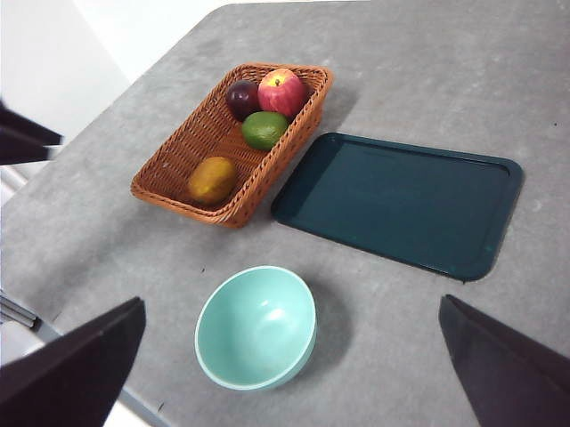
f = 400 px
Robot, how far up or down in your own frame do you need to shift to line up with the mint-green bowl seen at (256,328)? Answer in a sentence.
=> Moving 19.6 centimeters down aligns it.
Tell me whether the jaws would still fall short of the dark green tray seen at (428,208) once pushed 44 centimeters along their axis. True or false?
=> False.
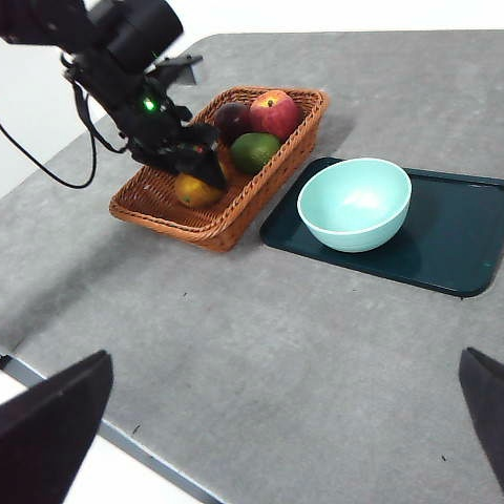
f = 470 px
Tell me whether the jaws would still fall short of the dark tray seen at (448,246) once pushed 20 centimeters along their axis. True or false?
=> True.
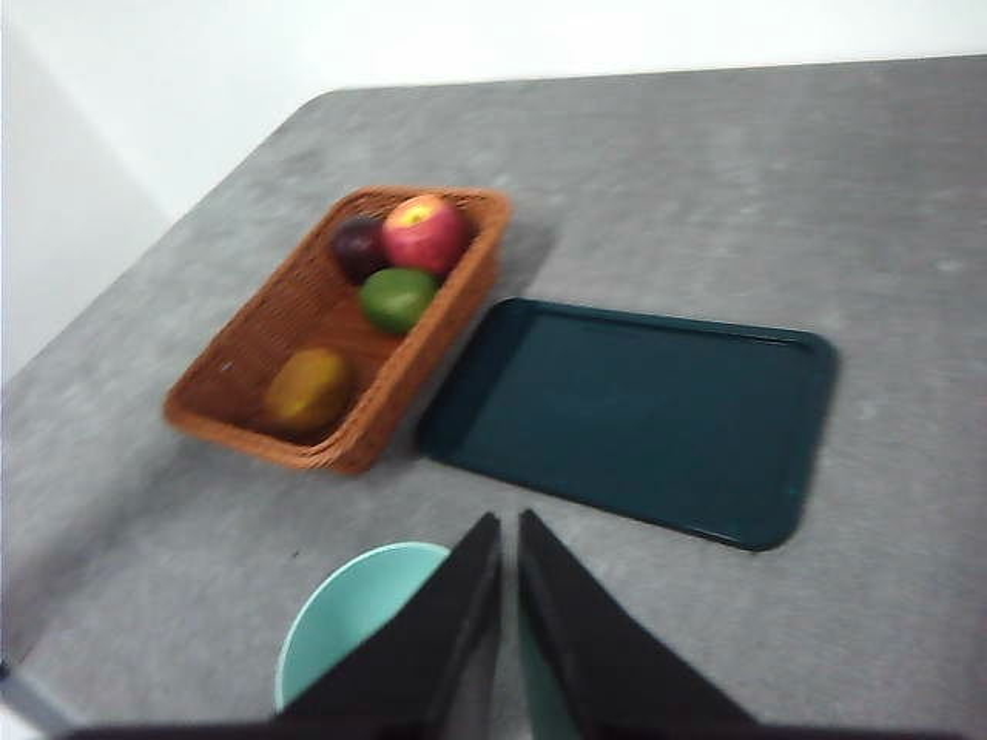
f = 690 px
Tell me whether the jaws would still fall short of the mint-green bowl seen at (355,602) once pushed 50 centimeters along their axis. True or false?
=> False.
